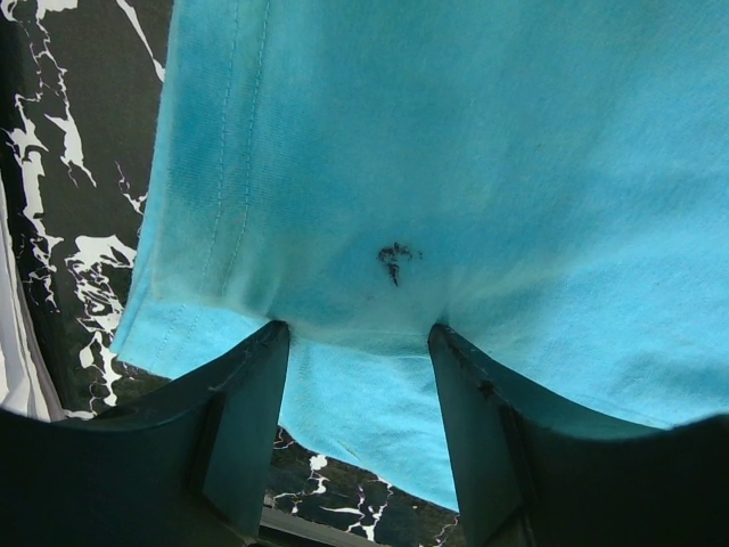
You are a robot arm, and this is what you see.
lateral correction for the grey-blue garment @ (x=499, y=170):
Right
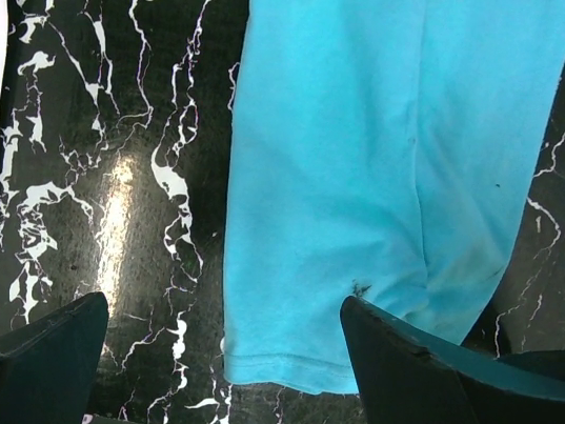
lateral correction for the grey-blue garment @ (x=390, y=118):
Right
